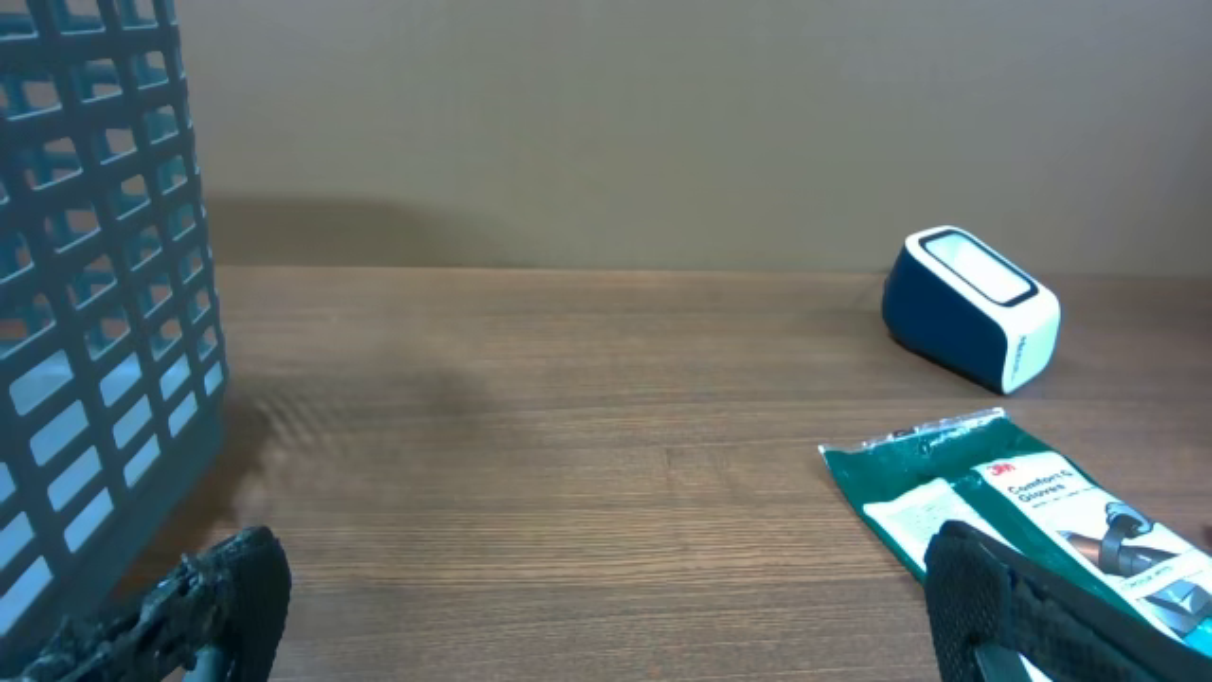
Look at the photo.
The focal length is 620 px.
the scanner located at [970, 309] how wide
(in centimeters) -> 13 centimeters
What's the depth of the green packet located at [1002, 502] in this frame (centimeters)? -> 33 centimeters
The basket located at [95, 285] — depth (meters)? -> 0.25 meters
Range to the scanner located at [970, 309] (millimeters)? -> 448 millimeters
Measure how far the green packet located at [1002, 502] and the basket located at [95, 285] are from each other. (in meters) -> 0.44 meters
